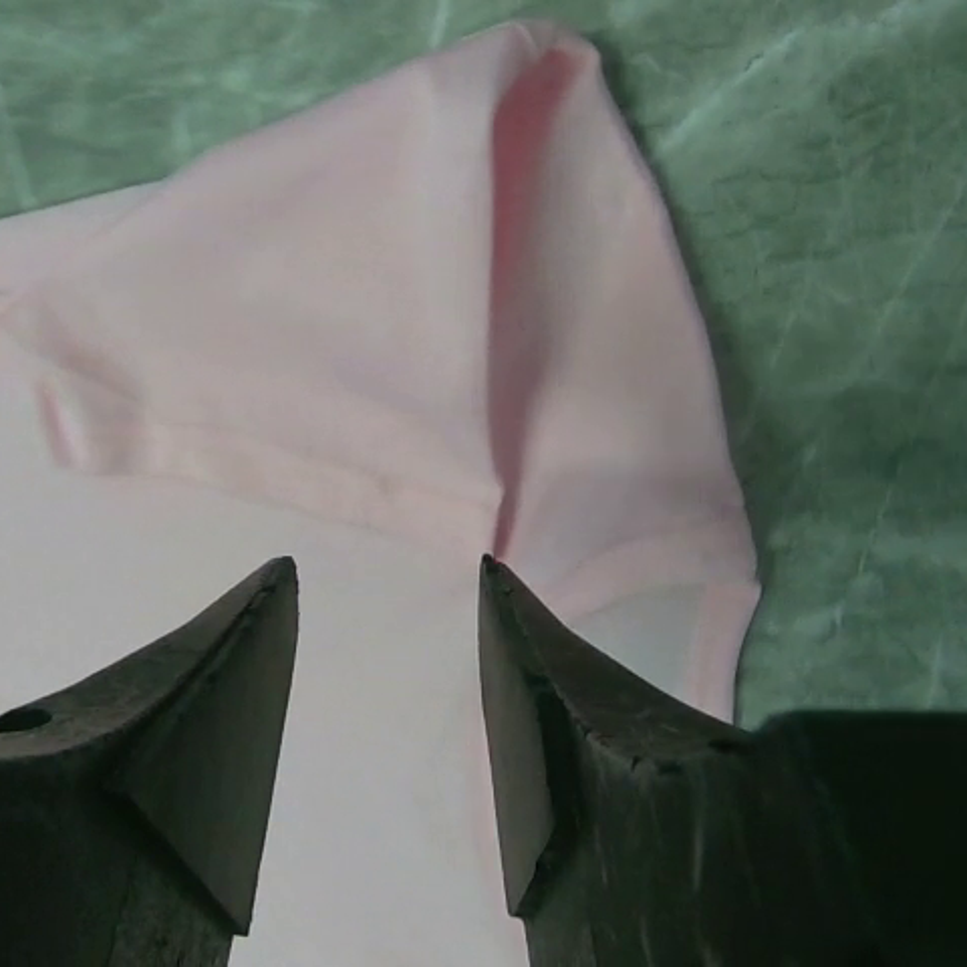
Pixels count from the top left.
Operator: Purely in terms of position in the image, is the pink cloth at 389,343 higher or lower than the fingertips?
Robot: The pink cloth at 389,343 is higher in the image.
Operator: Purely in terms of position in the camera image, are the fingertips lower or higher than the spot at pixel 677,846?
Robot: In the camera image, the fingertips appear higher than the spot at pixel 677,846.
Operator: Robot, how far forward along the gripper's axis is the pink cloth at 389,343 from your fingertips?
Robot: That'd be 8.2 centimeters.
